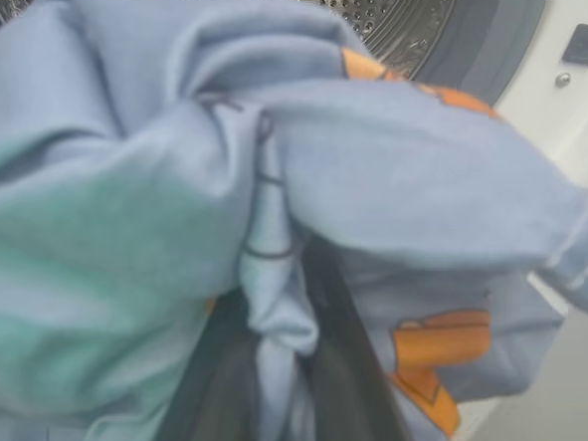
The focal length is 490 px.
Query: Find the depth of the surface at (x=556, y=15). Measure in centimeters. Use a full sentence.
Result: Seen from the camera, the surface at (x=556, y=15) lies at a depth of 25.0 cm.
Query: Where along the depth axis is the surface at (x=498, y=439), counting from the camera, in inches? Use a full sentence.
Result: From the lens, the surface at (x=498, y=439) is about 23.5 in away.
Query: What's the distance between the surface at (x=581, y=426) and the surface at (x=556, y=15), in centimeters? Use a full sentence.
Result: Measured in 3D, the distance from the surface at (x=581, y=426) to the surface at (x=556, y=15) is 56.6 cm.
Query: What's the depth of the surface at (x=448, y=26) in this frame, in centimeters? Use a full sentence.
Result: From the lens, the surface at (x=448, y=26) is about 28.6 cm away.
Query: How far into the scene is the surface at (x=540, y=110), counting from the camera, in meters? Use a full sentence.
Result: Looking through the camera, the surface at (x=540, y=110) is about 0.290 m away.
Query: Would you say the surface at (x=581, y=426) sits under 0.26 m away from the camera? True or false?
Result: False
